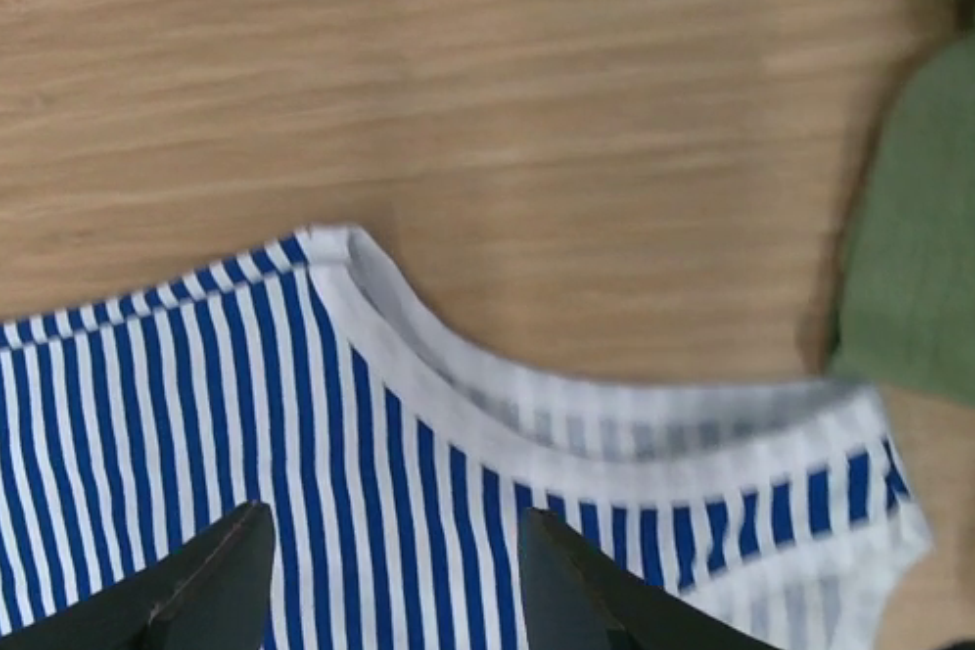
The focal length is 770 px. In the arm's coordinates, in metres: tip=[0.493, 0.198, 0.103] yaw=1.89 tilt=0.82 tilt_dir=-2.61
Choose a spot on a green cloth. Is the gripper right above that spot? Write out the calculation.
Green cloth: at (934, 296)
Where the gripper would land: (455, 466)
Gap right in the image ≈ 0.121 m
Gap up in the image ≈ 0.048 m
Image right, in the arm's axes = (cos(yaw), sin(yaw)) = (cos(1.89), sin(1.89)) = (-0.314, 0.949)
Image up, in the arm's axes = (-sin(yaw), cos(yaw)) = (-0.949, -0.314)
Move = gap right × image right + gap up × image up = 0.121 × (-0.314, 0.949) + 0.048 × (-0.949, -0.314) = (-0.084, 0.100) m
Goal = tip + move = (0.493, 0.198) + (-0.084, 0.100) = (0.409, 0.298) m
Length of the move = √((-0.084)² + 0.100²) = 0.131 m
Lined up (within 0.02 m)? 0.131 ≥ 0.02, so no
